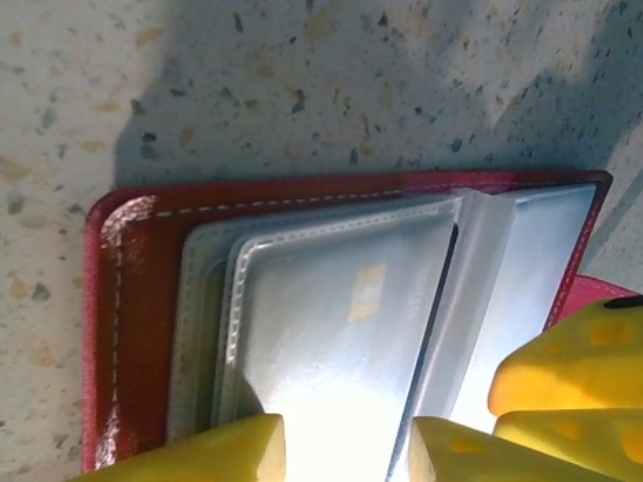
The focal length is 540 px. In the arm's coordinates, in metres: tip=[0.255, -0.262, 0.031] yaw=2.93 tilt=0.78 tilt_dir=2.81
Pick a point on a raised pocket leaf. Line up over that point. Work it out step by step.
Raised pocket leaf: pixel (477, 290)
Going straight down, the gripper lands at: (307, 410)
Gap right in the image ≈ 0.051 m
Gap up in the image ≈ 0.003 m
Image right, in the arm's axes = (cos(yaw), sin(yaw)) = (cos(2.93), sin(2.93)) = (-0.978, 0.210)
Image up, in the arm's axes = (-sin(yaw), cos(yaw)) = (-0.210, -0.978)
Move = gap right × image right + gap up × image up = 0.051 × (-0.978, 0.210) + 0.003 × (-0.210, -0.978) = (-0.051, 0.008) m
New position = tip + move = (0.255, -0.262) + (-0.051, 0.008) = (0.204, -0.254) m
Length of the move = √((-0.051)² + 0.008²) = 0.052 m
Lined up already (within 0.02 m)? 0.052 ≥ 0.02, so no
